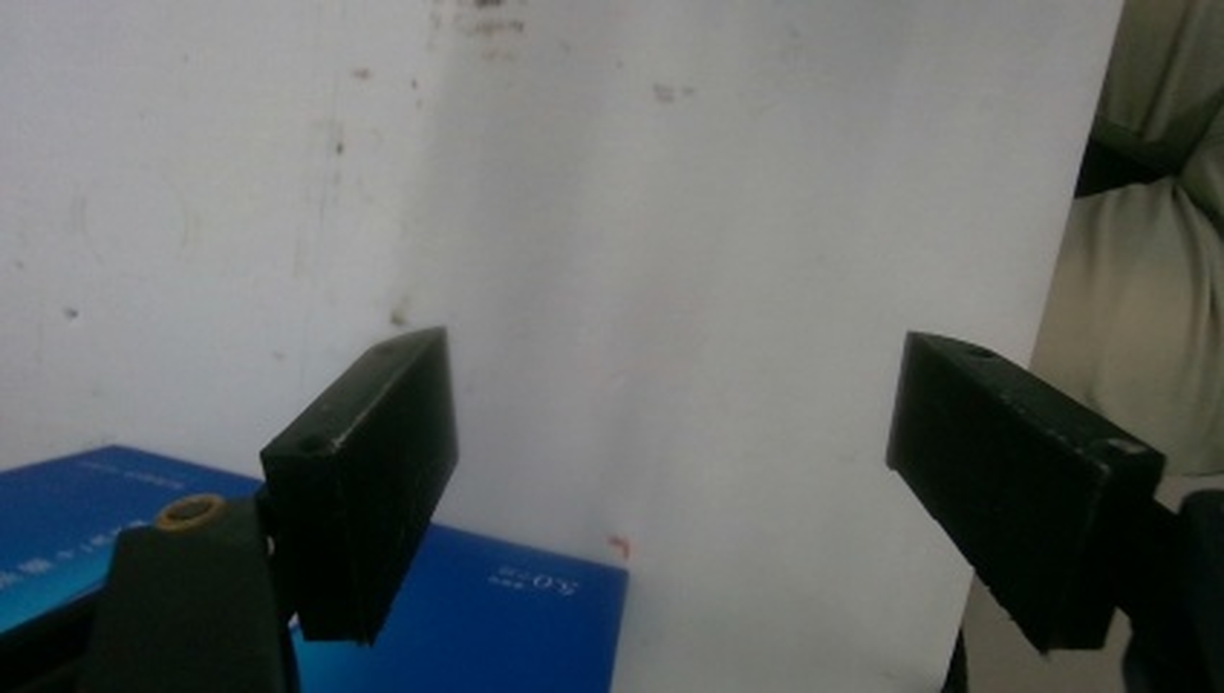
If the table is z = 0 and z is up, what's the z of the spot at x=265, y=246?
0.0 inches
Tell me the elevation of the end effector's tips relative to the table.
5.7 inches
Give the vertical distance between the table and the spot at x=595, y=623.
1.7 inches
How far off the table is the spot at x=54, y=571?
3.6 inches
